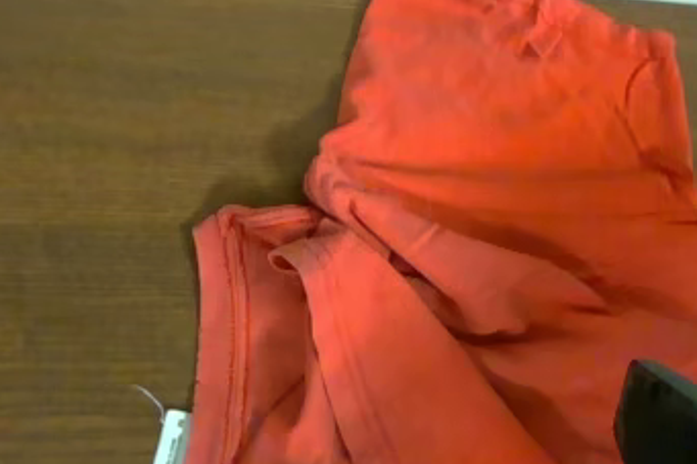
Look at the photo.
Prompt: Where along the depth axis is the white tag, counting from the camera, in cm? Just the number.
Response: 27.3

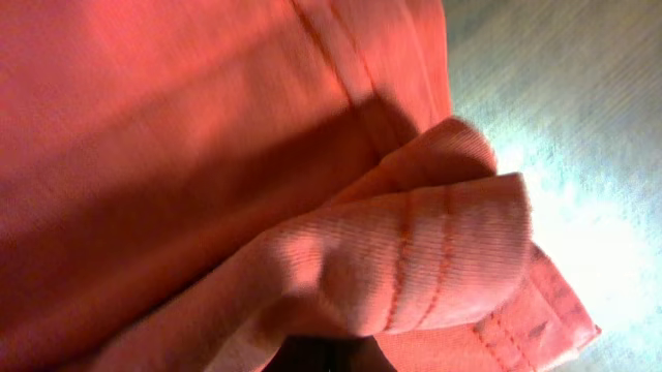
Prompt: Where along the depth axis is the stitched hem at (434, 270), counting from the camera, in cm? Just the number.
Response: 6.8

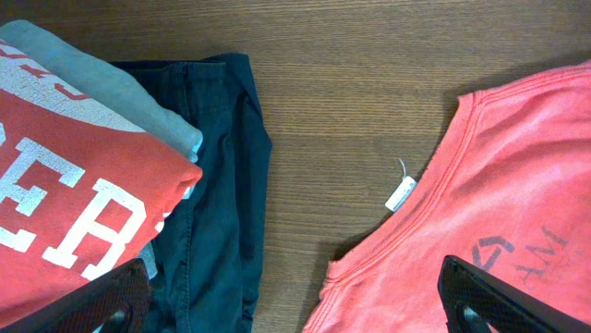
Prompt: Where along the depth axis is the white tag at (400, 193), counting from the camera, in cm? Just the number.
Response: 26.2

